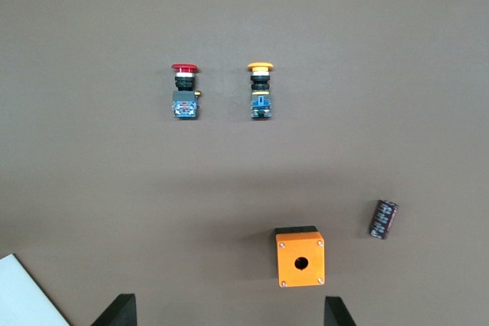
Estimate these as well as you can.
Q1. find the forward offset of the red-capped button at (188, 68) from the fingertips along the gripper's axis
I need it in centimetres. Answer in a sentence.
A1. The axial distance from the jaws to the red-capped button at (188, 68) is 33.5 centimetres.

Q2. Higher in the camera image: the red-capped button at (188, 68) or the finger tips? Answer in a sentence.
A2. The red-capped button at (188, 68) is higher in the camera image.

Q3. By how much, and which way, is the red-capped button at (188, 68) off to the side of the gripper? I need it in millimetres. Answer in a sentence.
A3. I need to move sideways to line up with the red-capped button at (188, 68), and the move is 83 millimetres left.

